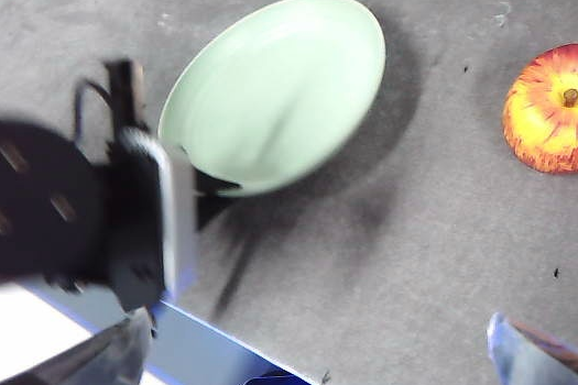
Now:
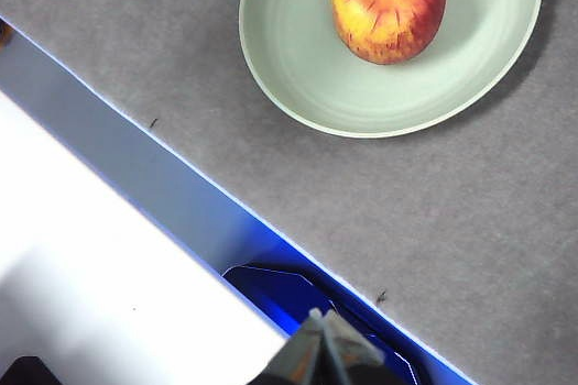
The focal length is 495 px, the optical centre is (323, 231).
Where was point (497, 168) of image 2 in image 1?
[402, 239]
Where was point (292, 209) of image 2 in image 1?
[236, 314]
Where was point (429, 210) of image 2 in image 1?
[353, 288]
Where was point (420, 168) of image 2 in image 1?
[338, 253]
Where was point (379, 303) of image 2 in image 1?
[324, 384]
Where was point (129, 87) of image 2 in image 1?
hidden
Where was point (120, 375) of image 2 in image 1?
out of view
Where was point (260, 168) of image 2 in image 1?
[205, 283]
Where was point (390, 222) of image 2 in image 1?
[321, 307]
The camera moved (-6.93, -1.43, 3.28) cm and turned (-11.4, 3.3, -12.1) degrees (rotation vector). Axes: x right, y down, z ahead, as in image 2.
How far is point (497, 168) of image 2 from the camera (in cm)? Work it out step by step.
Same point in image 1: (402, 239)
Lens distortion: small
Corrected for the turn = (402, 239) rotated by (11.4, -3.3, 12.1) degrees = (381, 154)
Parallax in x = 381 − 497 = -116 px
Pixels from centre = 381 − 323 = 58 px
Depth = (focal length × move right − pixels from centre × move ahead) / parallax = (495 × (-6.93) − 58 × 3.28) / (-116) = (-3430.35 − 190.24) / (-116) = -3620.59 / (-116) = 31.2 cm
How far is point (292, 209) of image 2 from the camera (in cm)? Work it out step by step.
Same point in image 1: (236, 314)
Lens distortion: small
Corrected for the turn = (236, 314) rotated by (11.4, -3.3, 12.1) degrees = (202, 193)
Parallax in x = 202 − 292 = -90 px
Pixels from centre = 202 − 323 = -121 px
Depth = (focal length × move right − pixels from centre × move ahead) / parallax = (495 × (-6.93) − (-121) × 3.28) / (-90) = (-3430.35 − (-396.88)) / (-90) = -3033.47 / (-90) = 33.7 cm
